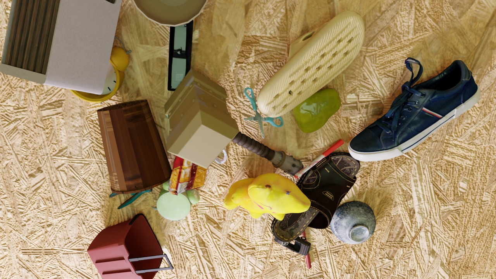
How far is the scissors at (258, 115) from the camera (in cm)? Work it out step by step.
Opposite edges: (244, 89), (281, 127)
Real size across the view: about 11.1 cm
Apparent size = sqrt((281 - 244)^2 + (127 - 89)^2) = 53 px
Focal length: about 360 px
Depth = focal length * real size / apparent size = 360 * 11.1 / 53 = 75.4 cm
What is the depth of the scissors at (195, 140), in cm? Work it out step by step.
Opposite edges: (177, 125), (215, 159)
Real size across the view: about 11.5 cm
Apparent size = sqrt((215 - 177)^2 + (159 - 125)^2) = 51 px
Depth = focal length * real size / apparent size = 360 * 11.5 / 51 = 81.2 cm
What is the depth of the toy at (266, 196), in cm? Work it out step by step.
Opposite edges: (225, 198), (310, 205)
Real size across the view: about 18.6 cm
Apparent size = sqrt((310 - 225)^2 + (205 - 198)^2) = 85 px
Depth = focal length * real size / apparent size = 360 * 18.6 / 85 = 78.8 cm
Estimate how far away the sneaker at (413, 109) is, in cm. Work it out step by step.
Opposite edges: (348, 151), (467, 67)
Real size across the view: about 30.5 cm
Apparent size = sqrt((467 - 348)^2 + (151 - 67)^2) = 146 px
Depth = focal length * real size / apparent size = 360 * 30.5 / 146 = 75.2 cm
